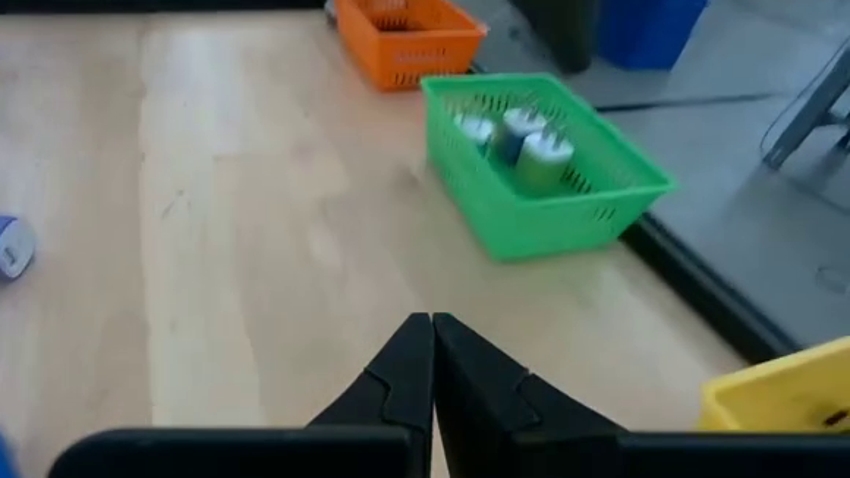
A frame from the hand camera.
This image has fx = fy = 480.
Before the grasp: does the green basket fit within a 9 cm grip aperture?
no
